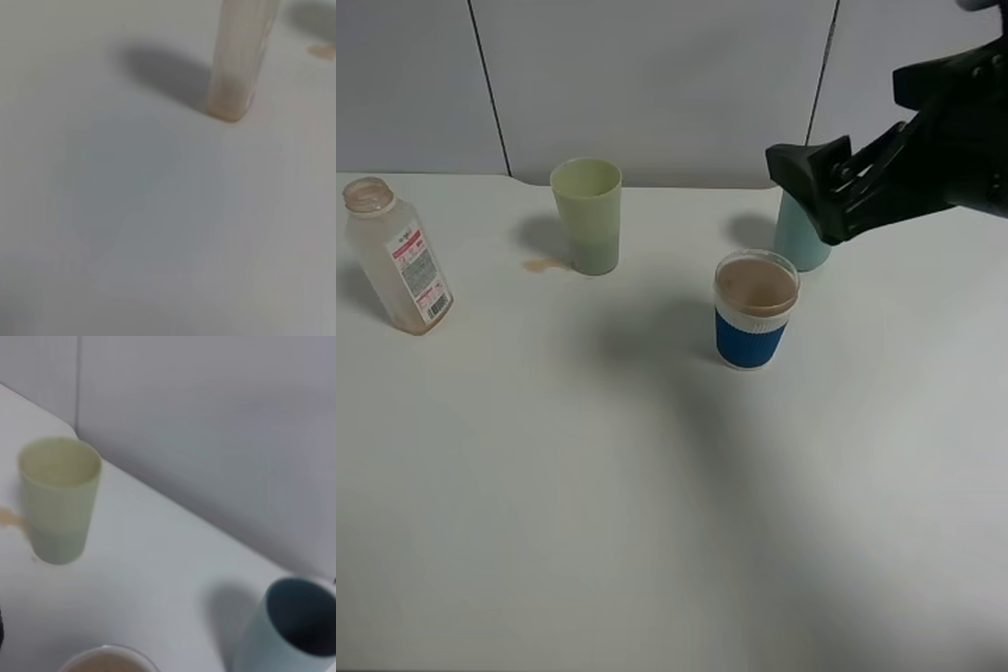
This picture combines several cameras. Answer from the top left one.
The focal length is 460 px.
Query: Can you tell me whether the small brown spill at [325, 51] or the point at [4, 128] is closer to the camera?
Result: point at [4, 128]
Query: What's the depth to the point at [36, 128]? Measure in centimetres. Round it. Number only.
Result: 42
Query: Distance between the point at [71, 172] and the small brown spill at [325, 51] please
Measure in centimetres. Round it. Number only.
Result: 31
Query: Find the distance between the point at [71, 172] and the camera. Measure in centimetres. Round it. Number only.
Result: 39
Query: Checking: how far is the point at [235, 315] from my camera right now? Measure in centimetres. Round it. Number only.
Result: 32
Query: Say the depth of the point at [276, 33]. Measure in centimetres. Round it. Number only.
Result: 53
